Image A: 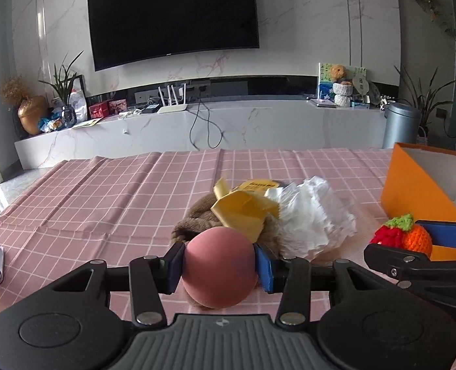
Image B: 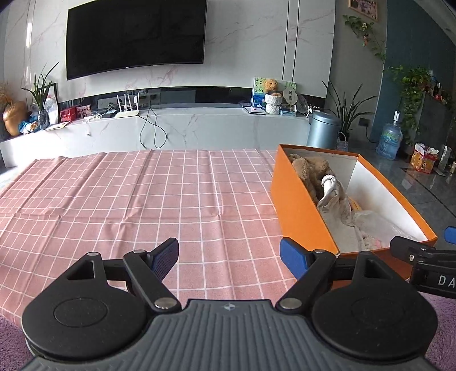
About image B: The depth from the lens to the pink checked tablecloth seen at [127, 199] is 424 mm.
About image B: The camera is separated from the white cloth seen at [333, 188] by 286 mm.
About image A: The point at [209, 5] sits 1261 mm from the camera.
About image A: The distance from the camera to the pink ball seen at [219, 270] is 120 mm.
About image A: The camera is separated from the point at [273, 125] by 1517 mm.
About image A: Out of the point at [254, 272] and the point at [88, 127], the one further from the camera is the point at [88, 127].
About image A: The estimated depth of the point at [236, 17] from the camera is 1300 mm.
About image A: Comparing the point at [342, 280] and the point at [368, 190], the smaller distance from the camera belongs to the point at [342, 280].
